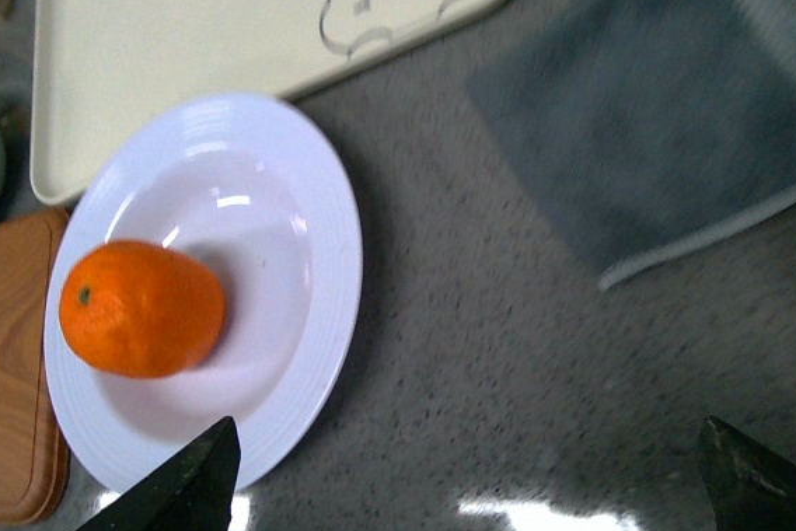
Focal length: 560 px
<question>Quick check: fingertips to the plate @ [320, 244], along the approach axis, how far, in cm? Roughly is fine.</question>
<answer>17 centimetres</answer>
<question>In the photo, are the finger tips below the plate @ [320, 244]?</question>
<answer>yes</answer>
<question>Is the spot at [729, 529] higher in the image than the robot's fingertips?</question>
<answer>no</answer>
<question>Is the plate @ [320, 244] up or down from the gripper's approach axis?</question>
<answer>down</answer>
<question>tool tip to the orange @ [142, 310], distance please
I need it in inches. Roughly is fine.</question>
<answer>8 inches</answer>
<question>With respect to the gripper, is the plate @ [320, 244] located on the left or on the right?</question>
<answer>left</answer>
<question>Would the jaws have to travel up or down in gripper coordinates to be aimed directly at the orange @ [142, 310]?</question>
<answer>down</answer>
